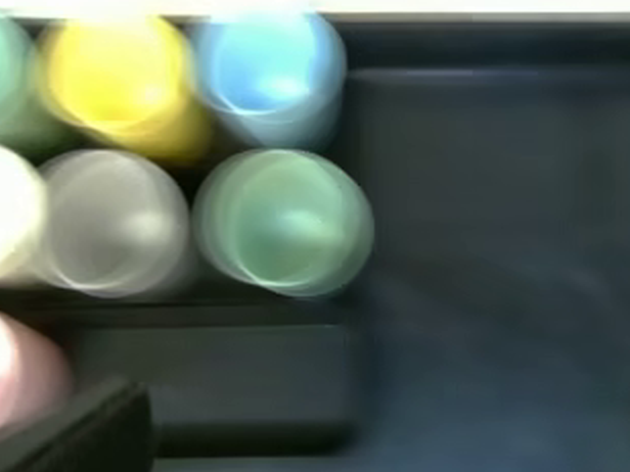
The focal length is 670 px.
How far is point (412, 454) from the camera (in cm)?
40.1
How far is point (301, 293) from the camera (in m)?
0.39
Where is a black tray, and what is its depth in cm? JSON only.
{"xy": [592, 162], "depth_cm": 46.2}
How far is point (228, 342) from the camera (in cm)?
41.2
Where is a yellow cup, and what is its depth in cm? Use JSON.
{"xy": [117, 64], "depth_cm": 36.7}
